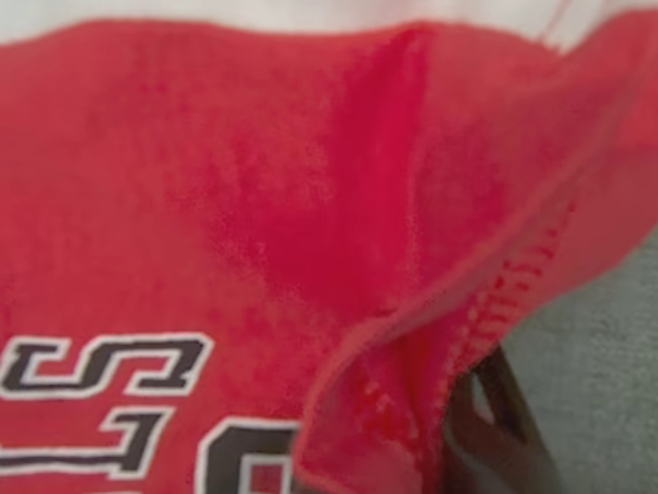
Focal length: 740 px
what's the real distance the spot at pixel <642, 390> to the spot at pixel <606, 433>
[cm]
0.8 cm
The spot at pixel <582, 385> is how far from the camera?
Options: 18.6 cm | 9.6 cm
9.6 cm
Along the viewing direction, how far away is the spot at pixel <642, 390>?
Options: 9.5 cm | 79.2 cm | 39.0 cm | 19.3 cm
9.5 cm
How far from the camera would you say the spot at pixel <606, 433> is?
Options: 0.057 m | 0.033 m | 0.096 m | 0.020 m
0.096 m
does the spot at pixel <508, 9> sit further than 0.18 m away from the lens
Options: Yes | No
No
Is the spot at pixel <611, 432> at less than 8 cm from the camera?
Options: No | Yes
No
